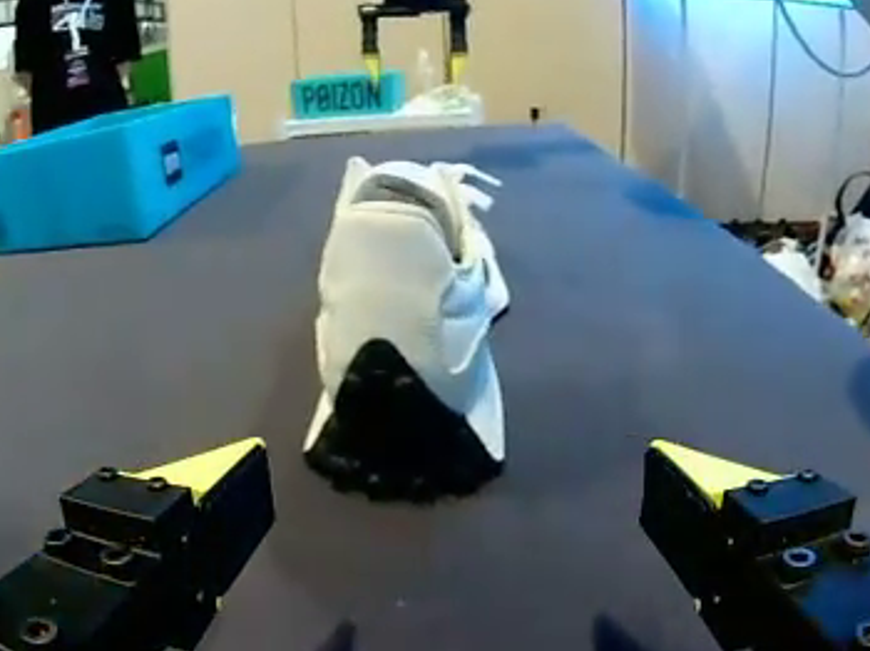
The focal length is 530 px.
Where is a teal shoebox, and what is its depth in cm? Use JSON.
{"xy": [98, 182], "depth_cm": 50.8}
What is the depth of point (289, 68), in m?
2.441
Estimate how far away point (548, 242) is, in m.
0.490
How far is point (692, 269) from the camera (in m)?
0.417
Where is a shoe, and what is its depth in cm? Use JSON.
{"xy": [406, 426], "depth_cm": 20.3}
